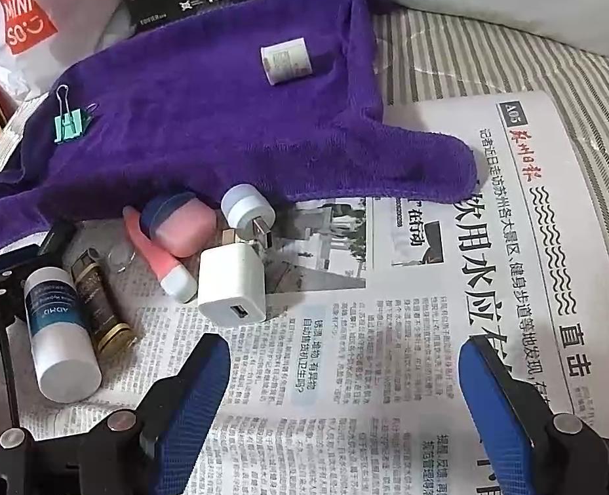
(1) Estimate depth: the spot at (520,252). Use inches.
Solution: approx. 6.4 inches
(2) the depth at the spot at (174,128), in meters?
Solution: approx. 0.285 meters
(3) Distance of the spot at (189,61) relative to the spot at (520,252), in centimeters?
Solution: approx. 32.8 centimeters
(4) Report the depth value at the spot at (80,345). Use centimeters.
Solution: approx. 17.8 centimeters
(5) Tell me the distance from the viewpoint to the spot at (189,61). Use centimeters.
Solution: approx. 34.3 centimeters
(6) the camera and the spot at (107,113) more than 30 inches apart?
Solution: no
